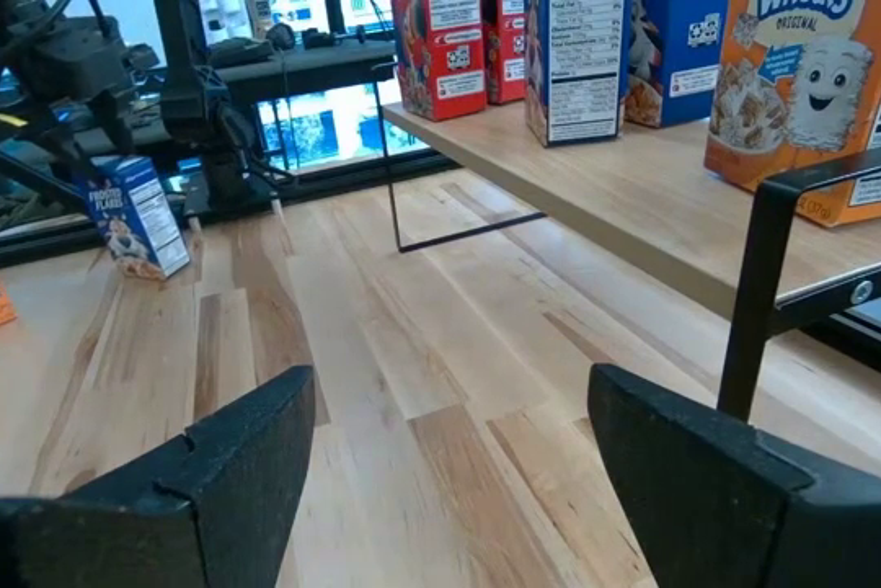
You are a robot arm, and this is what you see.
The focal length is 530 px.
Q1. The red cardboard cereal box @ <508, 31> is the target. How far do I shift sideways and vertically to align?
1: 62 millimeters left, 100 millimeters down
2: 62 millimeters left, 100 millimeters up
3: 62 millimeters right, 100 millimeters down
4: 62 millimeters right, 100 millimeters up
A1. 4

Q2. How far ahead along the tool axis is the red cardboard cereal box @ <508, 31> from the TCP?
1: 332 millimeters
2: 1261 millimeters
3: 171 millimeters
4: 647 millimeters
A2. 1

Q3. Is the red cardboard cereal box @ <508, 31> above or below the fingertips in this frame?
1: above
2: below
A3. 1

